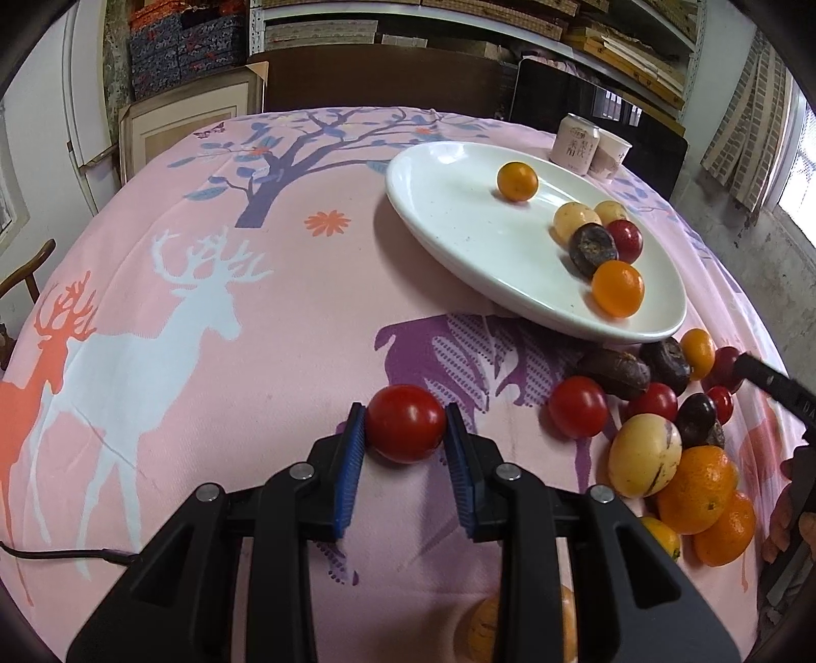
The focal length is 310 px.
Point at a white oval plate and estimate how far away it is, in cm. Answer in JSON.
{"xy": [449, 204], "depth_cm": 23.1}
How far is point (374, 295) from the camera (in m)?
0.174
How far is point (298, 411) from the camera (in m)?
0.128
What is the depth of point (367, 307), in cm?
16.8
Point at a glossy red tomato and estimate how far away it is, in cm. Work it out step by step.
Position in the image: (405, 424)
Endpoints: (402, 463), (409, 384)
Size in the image = sqrt((409 - 402)^2 + (463 - 384)^2) = 79 px
Real size: about 3.0 cm
Distance from the camera = focal length * real size / size in the image = 310 * 3.0 / 79 = 11.8 cm
